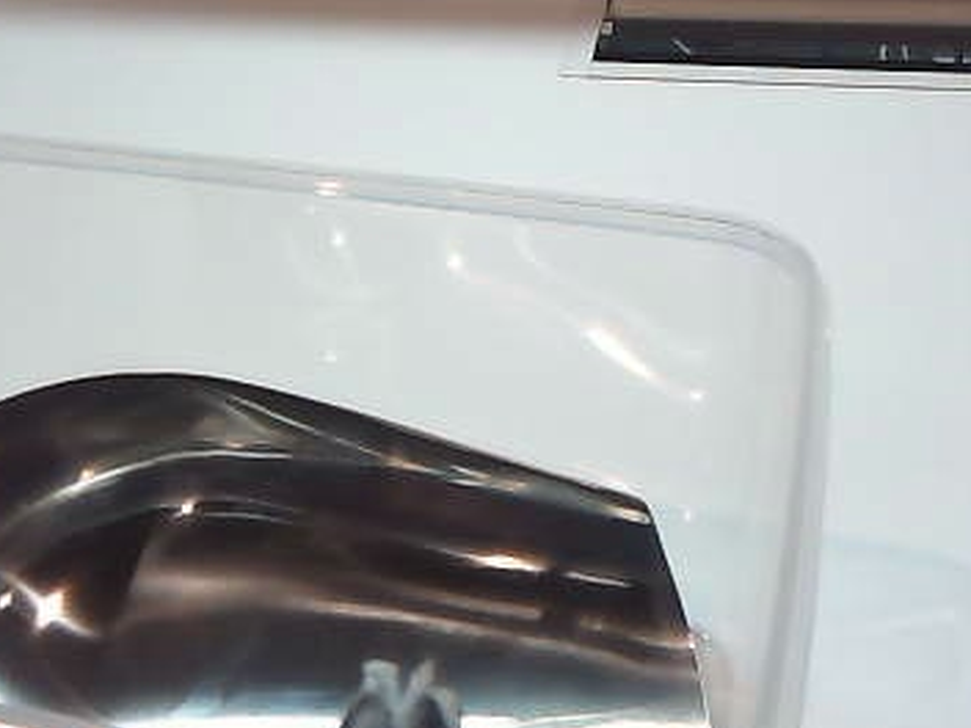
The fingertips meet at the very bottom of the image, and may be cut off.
How much left-right adjustment before the fingers are lined up with the metal ice scoop at [274, 585], in millimetres? Roughly is fine. Probably 41 mm to the left.
How far forward of the tool tip is the metal ice scoop at [274, 585], along the tool axis, in millimetres? Roughly is fine. Roughly 117 mm.
